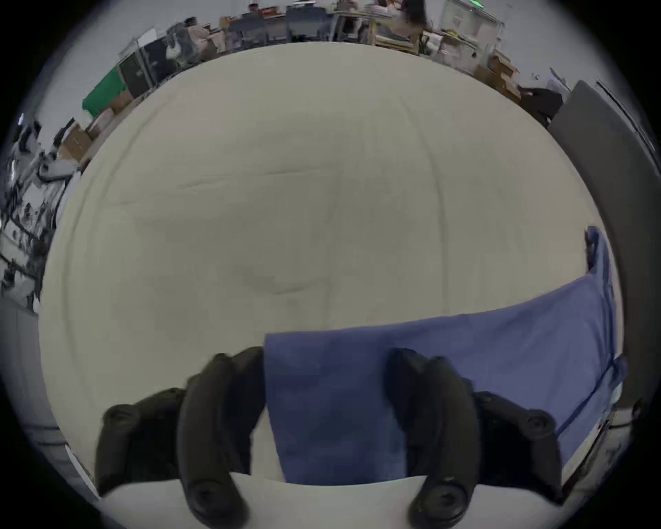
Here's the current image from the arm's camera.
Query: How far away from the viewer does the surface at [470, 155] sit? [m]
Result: About 0.187 m.
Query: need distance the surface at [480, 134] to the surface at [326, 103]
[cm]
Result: The distance is about 24.1 cm.
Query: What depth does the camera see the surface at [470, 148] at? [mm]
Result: I'd estimate 190 mm.
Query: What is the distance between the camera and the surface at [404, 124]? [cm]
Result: Depth: 19.0 cm.
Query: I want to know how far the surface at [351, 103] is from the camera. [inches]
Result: I'd say 7.8 in.
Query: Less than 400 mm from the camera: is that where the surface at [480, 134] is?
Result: Yes
